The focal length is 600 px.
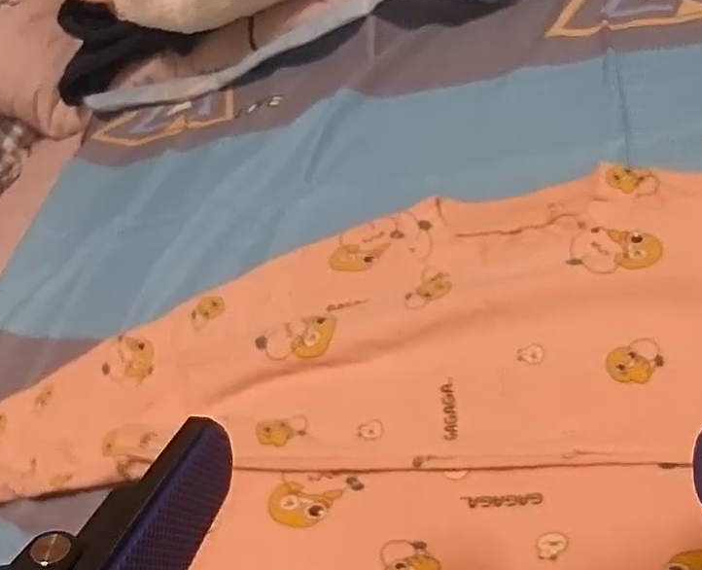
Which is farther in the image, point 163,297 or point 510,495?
point 163,297

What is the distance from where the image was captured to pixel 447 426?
0.879 ft

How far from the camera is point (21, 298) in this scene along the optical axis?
56.4 cm

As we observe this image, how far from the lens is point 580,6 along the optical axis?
0.479 metres

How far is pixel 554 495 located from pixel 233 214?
1.135 feet

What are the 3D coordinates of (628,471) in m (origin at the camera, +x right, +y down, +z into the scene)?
(0.109, 0.077, 0.215)

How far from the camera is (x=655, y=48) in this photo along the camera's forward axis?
1.313 ft

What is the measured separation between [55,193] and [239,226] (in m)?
0.342

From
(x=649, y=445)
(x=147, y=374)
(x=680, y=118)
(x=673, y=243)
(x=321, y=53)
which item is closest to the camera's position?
(x=649, y=445)

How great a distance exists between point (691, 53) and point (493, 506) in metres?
0.366

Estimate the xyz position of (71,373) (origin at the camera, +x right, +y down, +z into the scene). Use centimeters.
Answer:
(-22.5, 7.0, 43.9)

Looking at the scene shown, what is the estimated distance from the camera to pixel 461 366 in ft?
0.928

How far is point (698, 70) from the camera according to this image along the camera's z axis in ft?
1.188

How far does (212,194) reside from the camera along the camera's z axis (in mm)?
507

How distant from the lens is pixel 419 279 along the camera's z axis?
34.4 cm

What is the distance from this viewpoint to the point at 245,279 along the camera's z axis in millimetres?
411

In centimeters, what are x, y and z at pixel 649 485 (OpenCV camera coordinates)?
(11.4, 8.2, 20.7)

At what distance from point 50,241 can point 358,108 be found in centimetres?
37.5

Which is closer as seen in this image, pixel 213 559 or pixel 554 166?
pixel 213 559

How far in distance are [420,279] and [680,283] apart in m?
0.146

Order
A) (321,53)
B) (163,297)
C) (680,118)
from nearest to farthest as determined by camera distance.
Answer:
(680,118) → (163,297) → (321,53)

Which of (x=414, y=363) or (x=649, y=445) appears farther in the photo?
(x=414, y=363)

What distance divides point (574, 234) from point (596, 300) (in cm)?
5.2
